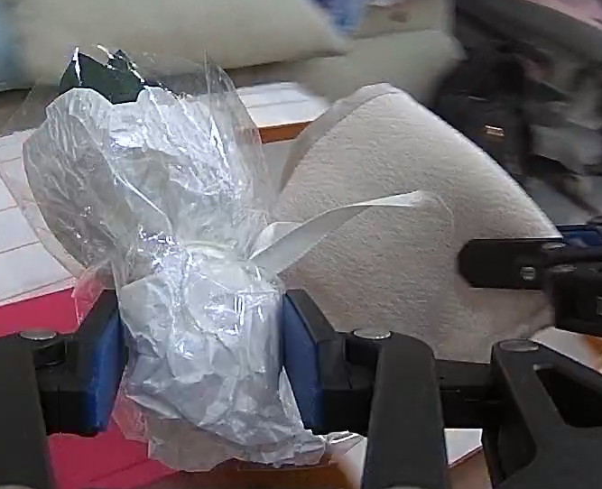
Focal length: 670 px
front-most of the spot at x=154, y=244, the spot at x=143, y=45: The spot at x=154, y=244.
Euclidean the spot at x=506, y=260–the spot at x=210, y=357: 5.4 inches.
farther from viewpoint the spot at x=95, y=472 vs the spot at x=258, y=362: The spot at x=95, y=472.
farther of the spot at x=506, y=260 and the spot at x=210, y=357: The spot at x=506, y=260.
the spot at x=95, y=472 to the spot at x=133, y=107 straight line: 6.6 inches.
the spot at x=133, y=107 distance from lens: 5.9 inches.
the spot at x=258, y=362–the spot at x=143, y=45 distance: 24.2 inches.
